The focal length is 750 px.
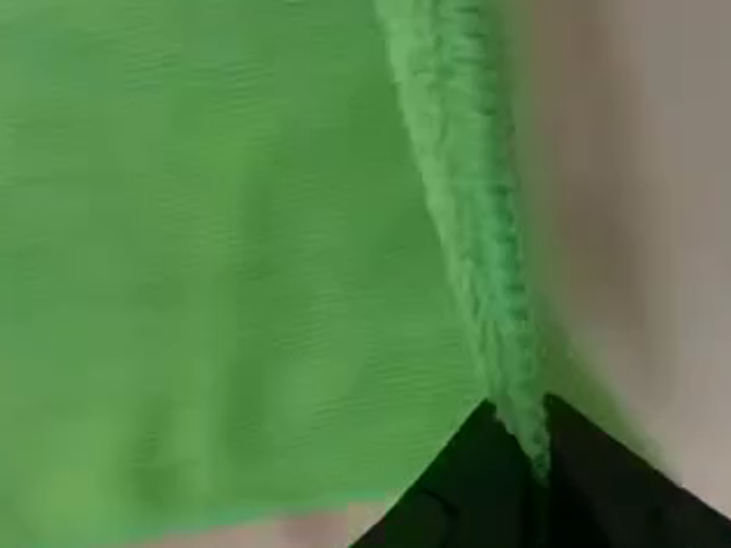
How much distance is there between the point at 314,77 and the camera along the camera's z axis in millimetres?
165

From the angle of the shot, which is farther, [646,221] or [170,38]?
[646,221]

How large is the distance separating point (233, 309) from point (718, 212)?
0.414 ft

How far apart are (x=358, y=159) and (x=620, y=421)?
103 mm

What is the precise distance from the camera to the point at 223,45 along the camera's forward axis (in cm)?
16.5

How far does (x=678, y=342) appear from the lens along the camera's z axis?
7.74 inches

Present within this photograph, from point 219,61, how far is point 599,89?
0.301 feet

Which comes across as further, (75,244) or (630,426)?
(630,426)

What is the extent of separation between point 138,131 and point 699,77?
135mm

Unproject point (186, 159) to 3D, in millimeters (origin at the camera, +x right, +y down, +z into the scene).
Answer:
(-38, -25, 170)

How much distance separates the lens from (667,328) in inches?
7.71

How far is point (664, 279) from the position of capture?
194 millimetres

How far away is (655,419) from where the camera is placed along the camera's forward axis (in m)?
0.20

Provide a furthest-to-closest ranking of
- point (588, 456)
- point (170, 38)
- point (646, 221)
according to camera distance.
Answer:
point (646, 221) > point (170, 38) > point (588, 456)

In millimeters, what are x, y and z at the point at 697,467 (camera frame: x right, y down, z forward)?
(95, 56, 203)

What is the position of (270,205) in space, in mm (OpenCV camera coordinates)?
(-20, -15, 172)

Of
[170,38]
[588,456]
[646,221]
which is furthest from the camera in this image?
[646,221]

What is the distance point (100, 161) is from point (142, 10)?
33mm

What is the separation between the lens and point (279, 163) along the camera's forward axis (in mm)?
170

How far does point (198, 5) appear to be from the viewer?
6.42 inches

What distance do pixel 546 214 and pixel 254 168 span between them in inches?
2.92

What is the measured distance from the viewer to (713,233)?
0.19 m

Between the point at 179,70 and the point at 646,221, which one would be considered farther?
the point at 646,221
